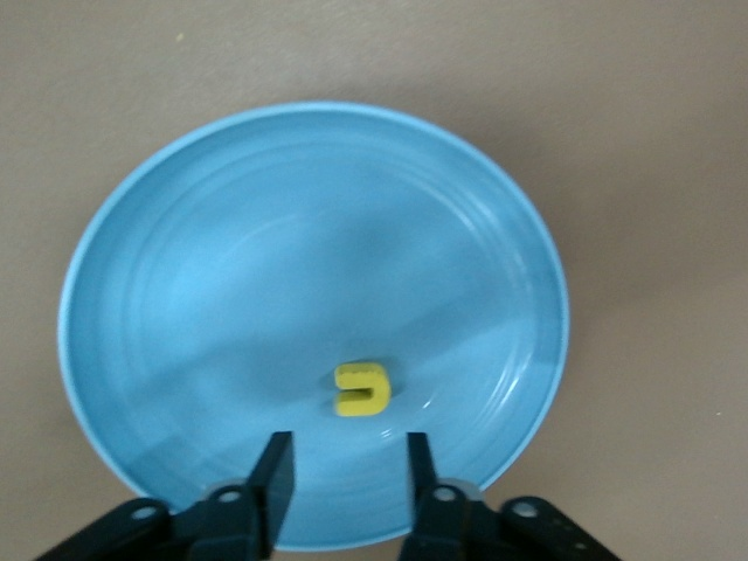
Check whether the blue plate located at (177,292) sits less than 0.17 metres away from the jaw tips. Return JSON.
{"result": true}

